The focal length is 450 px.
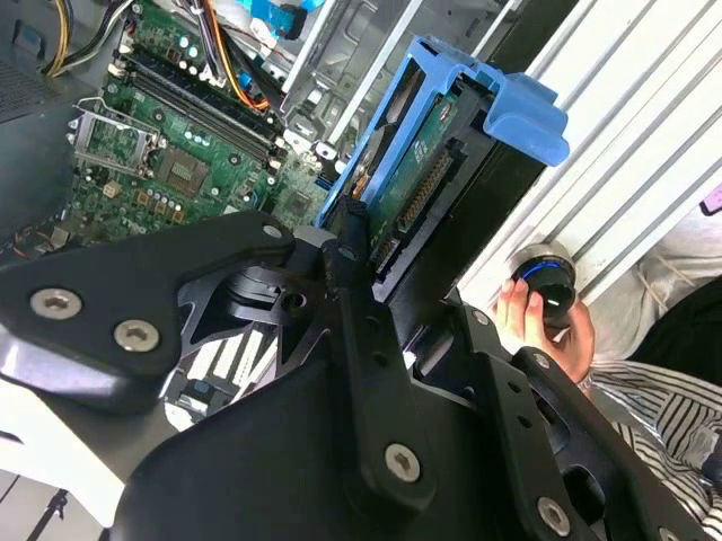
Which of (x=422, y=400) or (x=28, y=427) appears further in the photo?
(x=422, y=400)

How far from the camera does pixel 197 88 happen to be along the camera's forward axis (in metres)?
0.372

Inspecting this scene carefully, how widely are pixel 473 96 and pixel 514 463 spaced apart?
0.081 meters

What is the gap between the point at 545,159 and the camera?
4.05 inches

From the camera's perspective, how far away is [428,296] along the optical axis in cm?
12.6

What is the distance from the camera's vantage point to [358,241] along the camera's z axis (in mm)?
128

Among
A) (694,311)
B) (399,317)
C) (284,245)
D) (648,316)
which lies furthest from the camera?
(648,316)

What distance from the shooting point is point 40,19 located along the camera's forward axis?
37.2 cm

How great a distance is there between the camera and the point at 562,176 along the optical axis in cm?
43.3

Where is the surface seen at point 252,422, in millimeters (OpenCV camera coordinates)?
(-16, 23, 67)

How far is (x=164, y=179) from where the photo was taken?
42.8cm

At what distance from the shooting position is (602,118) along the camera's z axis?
15.88 inches

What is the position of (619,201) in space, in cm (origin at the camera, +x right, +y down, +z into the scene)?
(26.0, -6.7, 44.2)

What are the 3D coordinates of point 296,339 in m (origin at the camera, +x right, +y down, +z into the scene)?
(-0.015, 0.017, 0.105)

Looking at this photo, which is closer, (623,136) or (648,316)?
(623,136)

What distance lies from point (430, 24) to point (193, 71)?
19.9 cm

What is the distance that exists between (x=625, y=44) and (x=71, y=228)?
21.25 inches

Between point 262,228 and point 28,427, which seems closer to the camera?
point 28,427

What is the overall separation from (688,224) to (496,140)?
30.51 inches

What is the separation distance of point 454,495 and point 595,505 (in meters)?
0.040

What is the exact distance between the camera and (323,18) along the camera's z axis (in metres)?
0.242

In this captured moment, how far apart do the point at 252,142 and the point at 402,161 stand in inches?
11.58

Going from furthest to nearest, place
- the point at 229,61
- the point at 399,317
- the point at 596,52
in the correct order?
1. the point at 596,52
2. the point at 229,61
3. the point at 399,317
